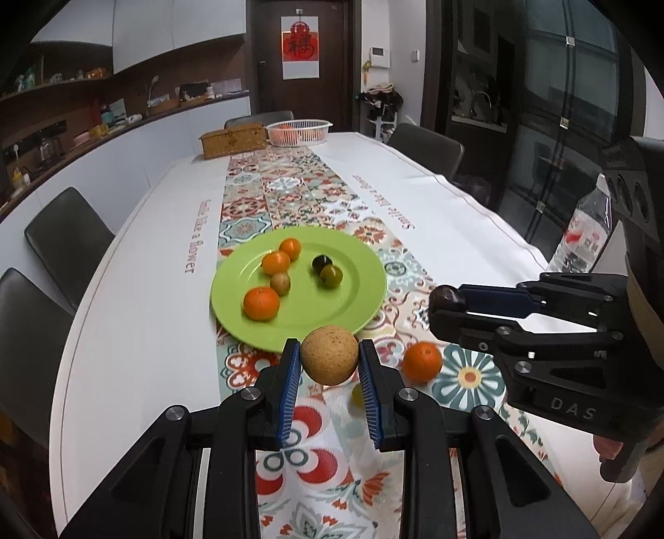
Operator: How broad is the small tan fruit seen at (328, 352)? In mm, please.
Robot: approx. 25 mm
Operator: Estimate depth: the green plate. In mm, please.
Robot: approx. 299 mm
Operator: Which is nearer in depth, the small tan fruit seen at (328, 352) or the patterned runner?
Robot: the small tan fruit
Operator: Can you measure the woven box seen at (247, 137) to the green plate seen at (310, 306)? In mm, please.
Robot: approx. 832 mm
